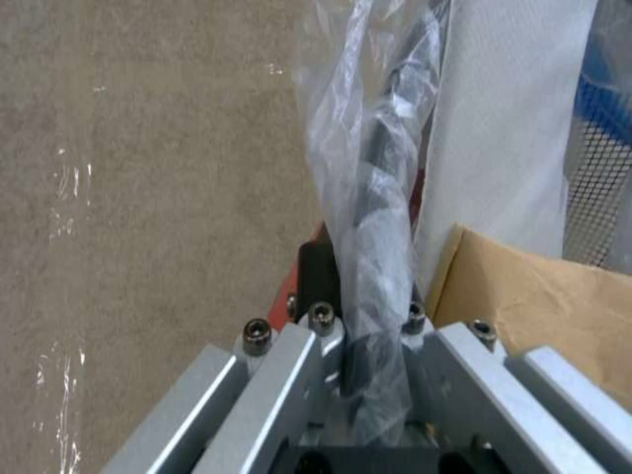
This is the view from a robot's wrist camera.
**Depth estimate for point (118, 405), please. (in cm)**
Close to 34.2 centimeters.

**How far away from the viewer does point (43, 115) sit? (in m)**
0.424 meters, roughly.

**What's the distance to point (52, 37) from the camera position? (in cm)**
The depth is 46.5 centimeters.

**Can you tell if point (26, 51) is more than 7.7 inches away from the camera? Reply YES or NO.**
YES.

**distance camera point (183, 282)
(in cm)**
I'd estimate 39.8 centimeters.

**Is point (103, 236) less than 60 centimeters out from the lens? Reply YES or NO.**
YES.

